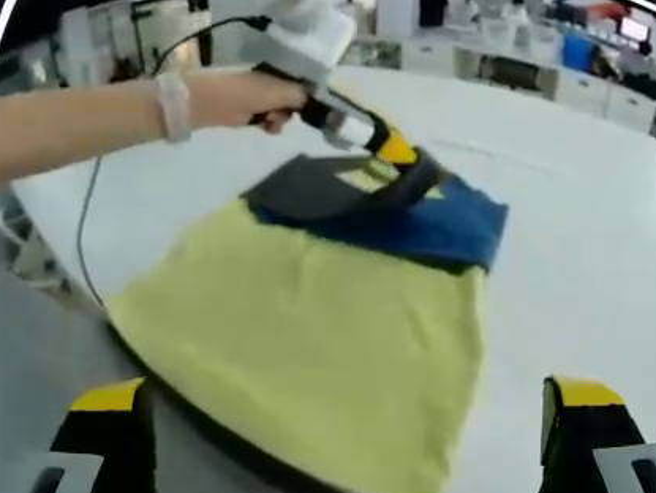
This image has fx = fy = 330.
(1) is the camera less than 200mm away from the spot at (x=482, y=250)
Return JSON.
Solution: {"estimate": false}
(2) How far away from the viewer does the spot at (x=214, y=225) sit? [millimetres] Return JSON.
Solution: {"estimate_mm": 416}
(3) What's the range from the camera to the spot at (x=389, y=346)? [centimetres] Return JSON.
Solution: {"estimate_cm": 27.4}
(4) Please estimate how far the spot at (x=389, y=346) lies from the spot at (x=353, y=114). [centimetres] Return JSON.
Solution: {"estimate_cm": 19.9}
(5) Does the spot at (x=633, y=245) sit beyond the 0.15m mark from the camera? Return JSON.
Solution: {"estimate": true}
